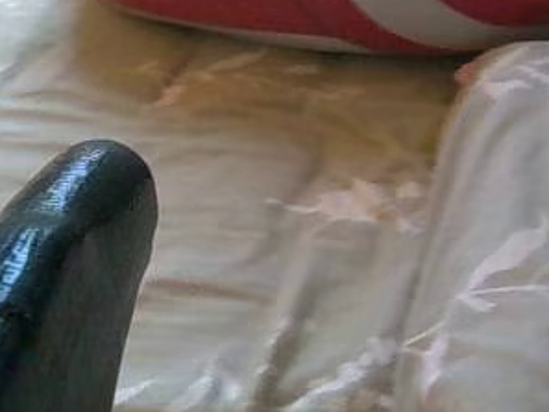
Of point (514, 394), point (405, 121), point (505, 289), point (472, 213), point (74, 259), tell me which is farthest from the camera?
point (405, 121)

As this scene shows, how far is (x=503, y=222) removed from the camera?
433 mm

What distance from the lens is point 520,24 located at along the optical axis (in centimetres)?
61.9

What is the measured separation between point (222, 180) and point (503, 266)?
26.7 cm

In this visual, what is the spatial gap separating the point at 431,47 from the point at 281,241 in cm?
24.3

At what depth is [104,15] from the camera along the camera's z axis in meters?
0.787

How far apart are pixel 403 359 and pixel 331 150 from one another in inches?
9.59

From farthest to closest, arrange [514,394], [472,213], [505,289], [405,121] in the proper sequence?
1. [405,121]
2. [472,213]
3. [505,289]
4. [514,394]

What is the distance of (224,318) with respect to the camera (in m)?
0.504

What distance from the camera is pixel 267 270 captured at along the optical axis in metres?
0.537

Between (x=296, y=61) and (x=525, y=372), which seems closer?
(x=525, y=372)

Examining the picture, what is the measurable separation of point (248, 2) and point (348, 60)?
0.374ft

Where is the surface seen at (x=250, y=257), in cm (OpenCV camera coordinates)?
(-1.6, 3.7, 54.6)

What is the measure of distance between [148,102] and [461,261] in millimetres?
357

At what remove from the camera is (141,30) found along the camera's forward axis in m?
0.767

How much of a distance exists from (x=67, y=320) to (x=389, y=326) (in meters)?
0.425

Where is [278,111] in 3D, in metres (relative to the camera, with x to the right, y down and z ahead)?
(0.004, -0.085, 0.672)

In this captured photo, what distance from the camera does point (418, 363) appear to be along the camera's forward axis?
1.352 ft

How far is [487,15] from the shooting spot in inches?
24.27

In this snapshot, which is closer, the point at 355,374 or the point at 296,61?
the point at 355,374

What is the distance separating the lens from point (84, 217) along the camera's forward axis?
0.081 metres

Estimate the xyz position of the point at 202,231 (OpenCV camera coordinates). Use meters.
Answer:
(-0.052, 0.019, 0.565)

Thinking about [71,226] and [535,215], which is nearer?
[71,226]
